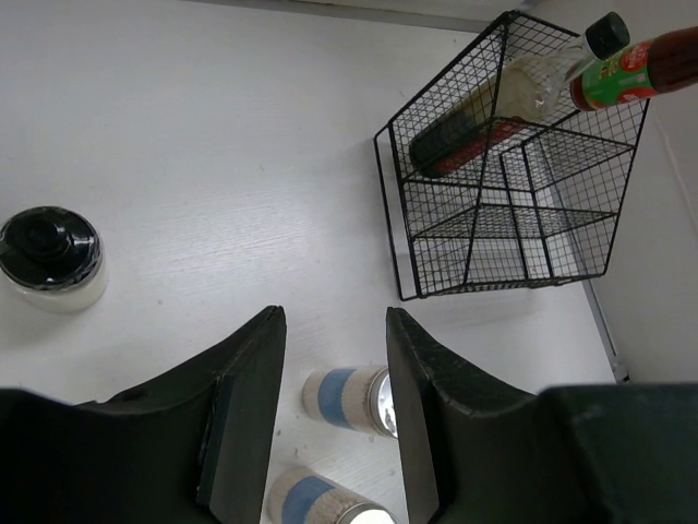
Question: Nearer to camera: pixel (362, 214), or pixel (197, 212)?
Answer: Weighing pixel (362, 214) against pixel (197, 212) for camera distance, the nearer is pixel (197, 212).

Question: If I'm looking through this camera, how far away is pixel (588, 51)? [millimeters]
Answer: From where the picture was taken, pixel (588, 51) is about 361mm away.

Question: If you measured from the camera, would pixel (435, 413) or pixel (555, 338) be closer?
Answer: Out of pixel (435, 413) and pixel (555, 338), closest to the camera is pixel (435, 413).

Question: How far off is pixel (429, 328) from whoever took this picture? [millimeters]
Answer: The estimated depth of pixel (429, 328) from the camera is 545mm.

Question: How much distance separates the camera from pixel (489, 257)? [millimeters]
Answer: Pixel (489, 257) appears at a camera distance of 625mm.

